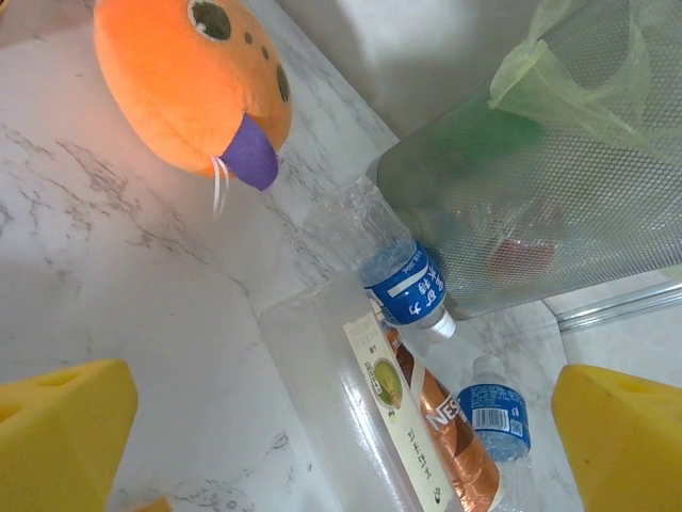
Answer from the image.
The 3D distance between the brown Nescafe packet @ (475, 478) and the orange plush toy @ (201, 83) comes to 29 centimeters.
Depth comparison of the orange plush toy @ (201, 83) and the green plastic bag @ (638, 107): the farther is the green plastic bag.
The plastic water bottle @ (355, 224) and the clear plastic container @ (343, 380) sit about 12 centimeters from each other.
